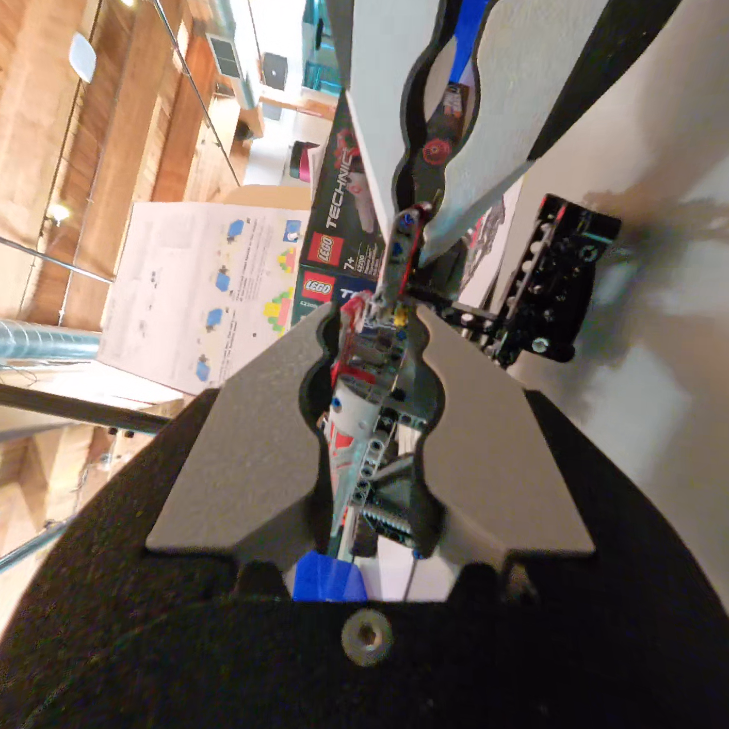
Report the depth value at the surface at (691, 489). 0.102 m
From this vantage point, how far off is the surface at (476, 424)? 0.086 m
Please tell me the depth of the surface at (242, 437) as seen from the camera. 0.084 m
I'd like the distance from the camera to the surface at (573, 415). 0.154 m
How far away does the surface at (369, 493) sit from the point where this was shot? 0.205 m
